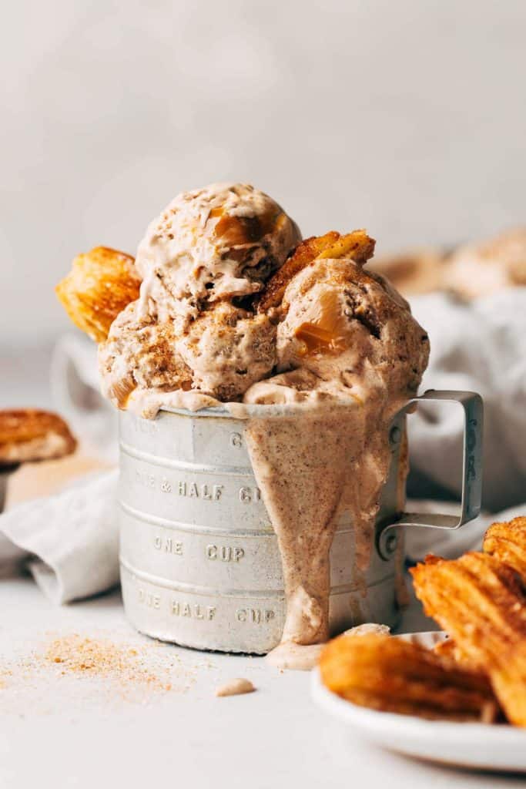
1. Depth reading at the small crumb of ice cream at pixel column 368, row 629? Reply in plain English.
It's about 58.5 centimetres away.
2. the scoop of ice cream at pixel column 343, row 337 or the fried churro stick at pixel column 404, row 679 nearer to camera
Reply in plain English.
The fried churro stick is closer to the camera.
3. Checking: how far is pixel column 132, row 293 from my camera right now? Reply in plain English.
Estimated at 61.3 centimetres.
